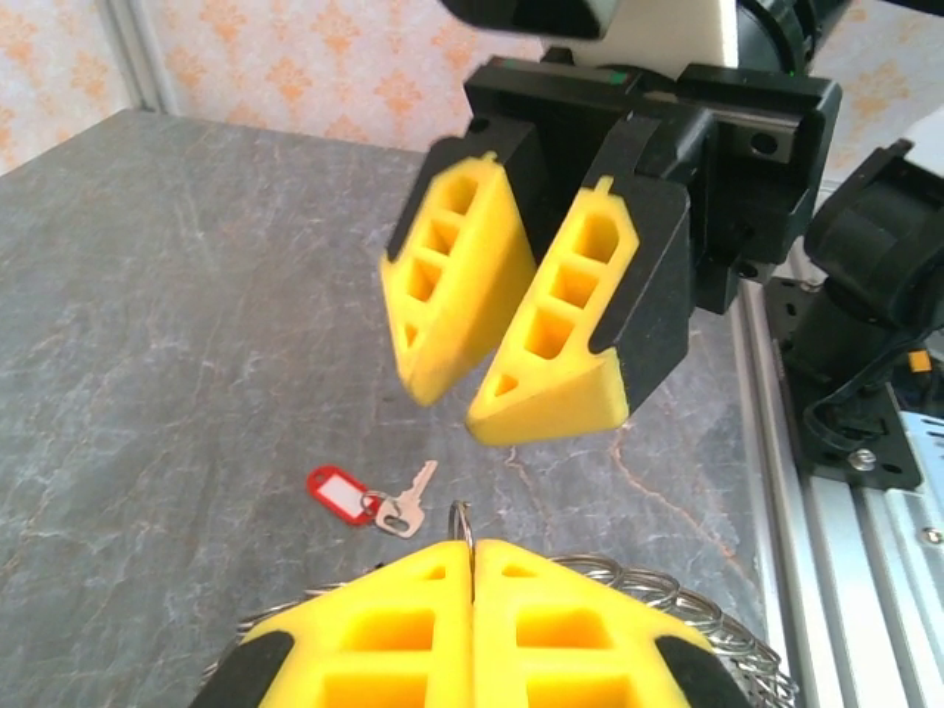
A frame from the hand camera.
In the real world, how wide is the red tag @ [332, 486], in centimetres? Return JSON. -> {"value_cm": 2.1}
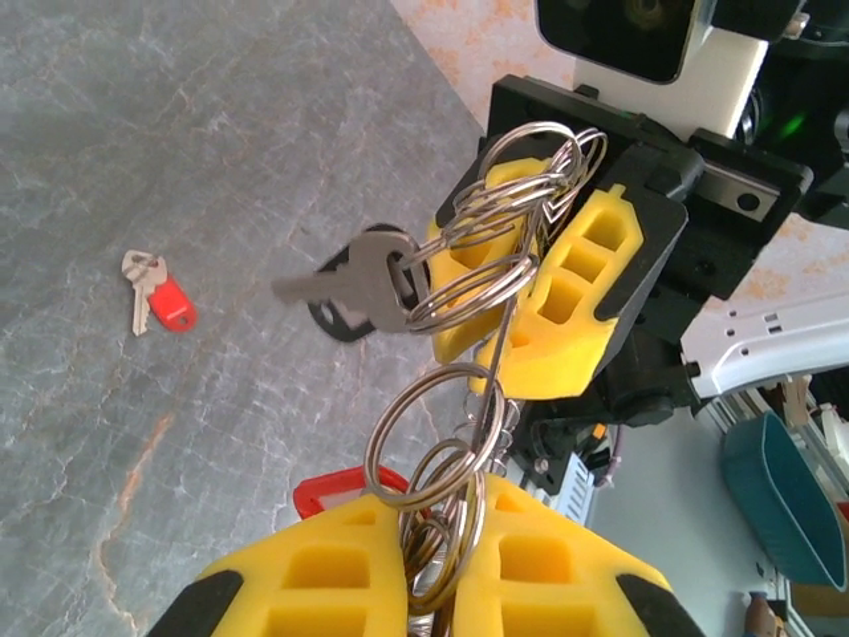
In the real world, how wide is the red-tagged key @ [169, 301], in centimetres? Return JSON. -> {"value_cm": 2.0}
